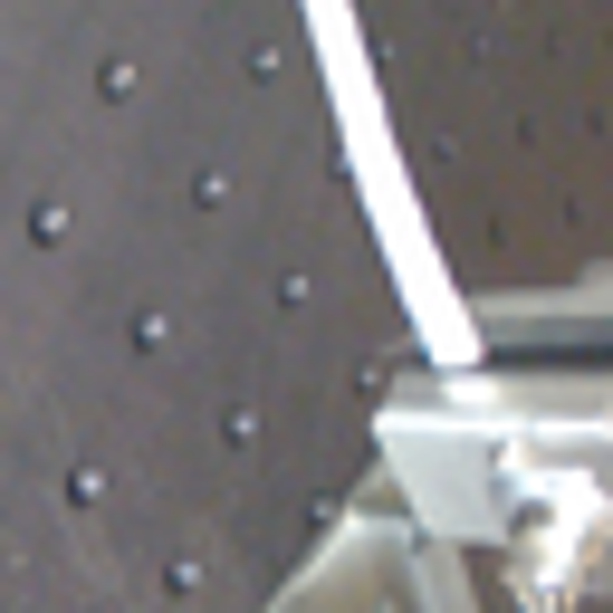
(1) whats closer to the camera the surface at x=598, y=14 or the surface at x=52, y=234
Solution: surface at x=52, y=234
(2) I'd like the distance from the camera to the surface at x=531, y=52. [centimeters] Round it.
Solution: 26
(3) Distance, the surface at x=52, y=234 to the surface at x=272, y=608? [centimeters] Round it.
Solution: 7
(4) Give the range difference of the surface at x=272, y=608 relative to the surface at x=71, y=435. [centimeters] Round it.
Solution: 3
